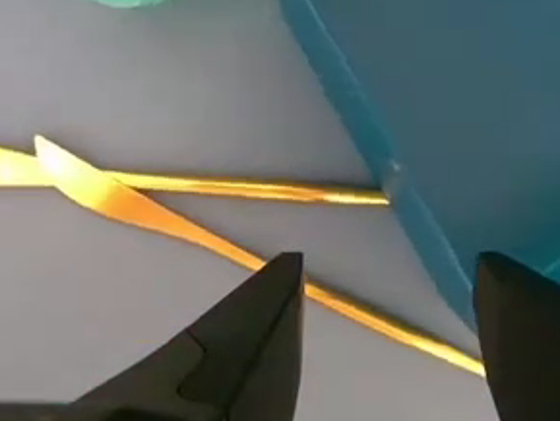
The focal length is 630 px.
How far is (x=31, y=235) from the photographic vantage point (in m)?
0.254

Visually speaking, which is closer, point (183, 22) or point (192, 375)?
point (192, 375)

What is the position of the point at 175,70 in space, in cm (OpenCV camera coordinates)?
(-4.2, -5.6, 25.2)

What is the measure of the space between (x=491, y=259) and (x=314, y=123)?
16.6 centimetres

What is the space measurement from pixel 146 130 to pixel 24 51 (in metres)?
0.054

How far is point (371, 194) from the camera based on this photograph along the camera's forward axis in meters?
0.265

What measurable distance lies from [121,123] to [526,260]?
18.6 cm

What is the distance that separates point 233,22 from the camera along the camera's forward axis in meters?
0.253

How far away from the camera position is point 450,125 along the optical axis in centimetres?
26.9

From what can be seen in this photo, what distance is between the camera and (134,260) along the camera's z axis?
260mm

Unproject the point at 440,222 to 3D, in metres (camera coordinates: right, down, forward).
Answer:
(0.071, 0.005, 0.273)

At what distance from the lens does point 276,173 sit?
0.862 ft

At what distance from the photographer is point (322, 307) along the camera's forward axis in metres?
0.271

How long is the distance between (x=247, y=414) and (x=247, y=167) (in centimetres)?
19.9

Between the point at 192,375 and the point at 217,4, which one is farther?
the point at 217,4

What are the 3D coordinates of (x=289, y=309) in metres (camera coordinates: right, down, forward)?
(0.001, 0.013, 0.085)

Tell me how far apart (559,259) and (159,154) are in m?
0.184

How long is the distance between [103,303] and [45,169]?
0.058 m

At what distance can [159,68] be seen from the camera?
9.90 inches

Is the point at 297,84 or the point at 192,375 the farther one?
the point at 297,84

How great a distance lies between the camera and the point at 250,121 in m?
0.259
